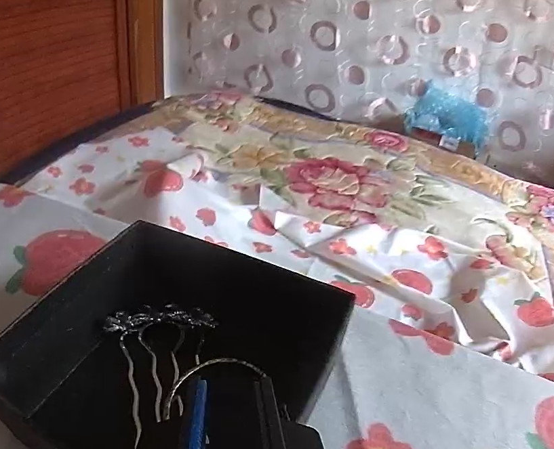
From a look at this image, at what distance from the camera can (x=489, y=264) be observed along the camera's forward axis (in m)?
0.751

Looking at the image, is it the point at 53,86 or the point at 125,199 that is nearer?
the point at 125,199

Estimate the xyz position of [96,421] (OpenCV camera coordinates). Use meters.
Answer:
(-0.087, 0.094, 0.172)

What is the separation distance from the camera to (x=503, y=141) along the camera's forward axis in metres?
1.734

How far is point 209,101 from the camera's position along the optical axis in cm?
134.2

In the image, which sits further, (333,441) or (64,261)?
(64,261)

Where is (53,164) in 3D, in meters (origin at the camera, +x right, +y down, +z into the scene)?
(-0.468, -0.143, 0.798)

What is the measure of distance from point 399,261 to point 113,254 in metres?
0.649

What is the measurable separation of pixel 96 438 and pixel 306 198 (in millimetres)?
811

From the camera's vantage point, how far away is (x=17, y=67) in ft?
2.737

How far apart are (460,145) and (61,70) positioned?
1.523 meters

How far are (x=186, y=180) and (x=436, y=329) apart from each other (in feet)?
1.580

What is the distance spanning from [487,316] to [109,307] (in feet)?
1.947

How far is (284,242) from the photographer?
0.773 meters

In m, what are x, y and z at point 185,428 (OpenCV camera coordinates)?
(-0.021, 0.047, 0.087)

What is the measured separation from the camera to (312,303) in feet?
0.638

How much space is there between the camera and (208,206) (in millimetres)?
708

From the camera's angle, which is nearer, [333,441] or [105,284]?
[333,441]

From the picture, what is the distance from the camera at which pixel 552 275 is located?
815 mm

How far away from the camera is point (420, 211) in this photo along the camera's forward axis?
958 millimetres

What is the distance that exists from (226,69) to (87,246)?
2.009 m

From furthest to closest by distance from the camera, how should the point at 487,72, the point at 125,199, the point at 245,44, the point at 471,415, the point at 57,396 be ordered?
the point at 245,44 > the point at 487,72 > the point at 125,199 > the point at 471,415 > the point at 57,396

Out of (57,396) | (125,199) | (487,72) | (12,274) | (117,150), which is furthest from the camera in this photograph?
(487,72)
